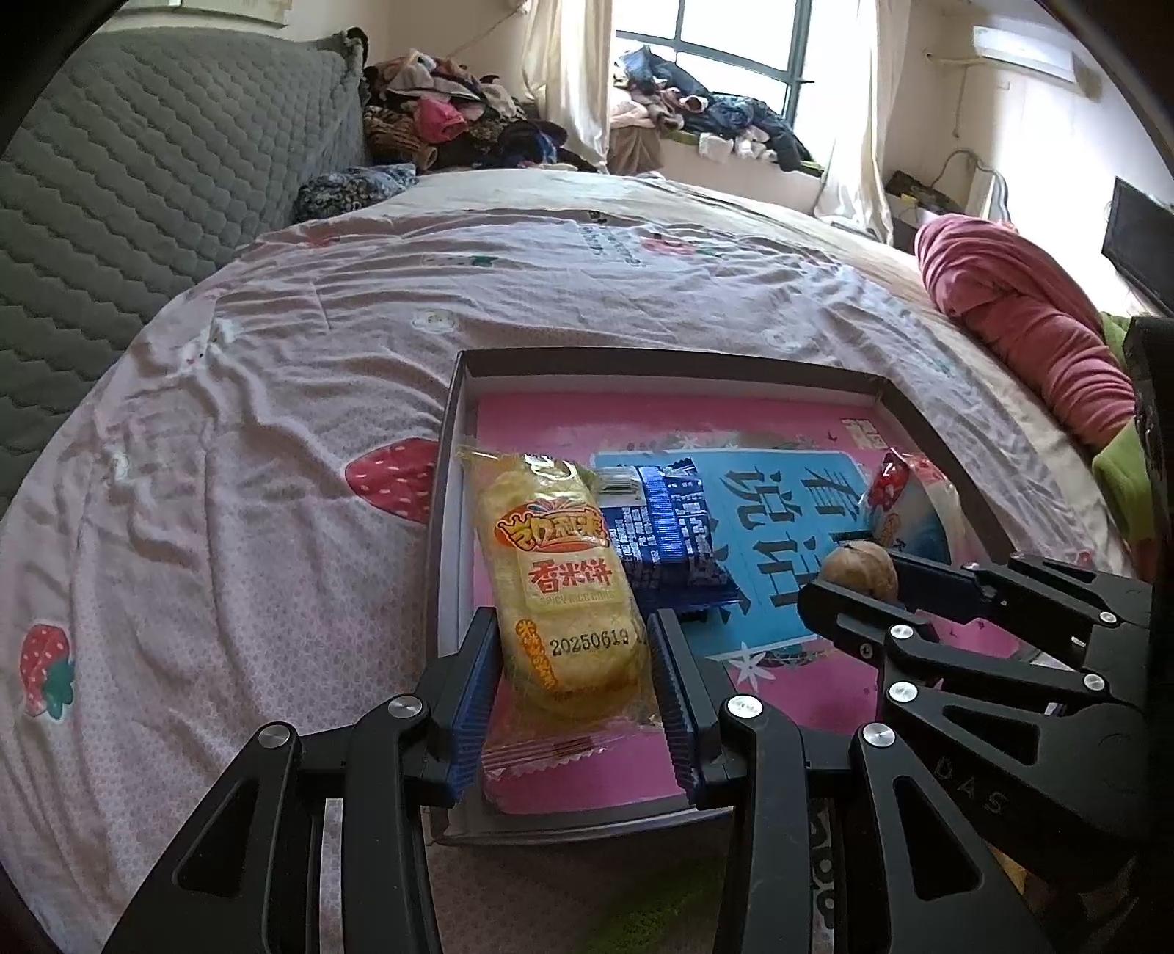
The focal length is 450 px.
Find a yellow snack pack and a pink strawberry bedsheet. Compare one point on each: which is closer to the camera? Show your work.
Yellow snack pack: pixel (569, 617), depth: about 11.2 cm
Pink strawberry bedsheet: pixel (213, 541), depth: about 16.8 cm
Depths: 11.2 < 16.8
Closer: yellow snack pack
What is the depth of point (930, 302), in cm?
64.8
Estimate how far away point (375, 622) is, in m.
0.16
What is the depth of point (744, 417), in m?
0.26
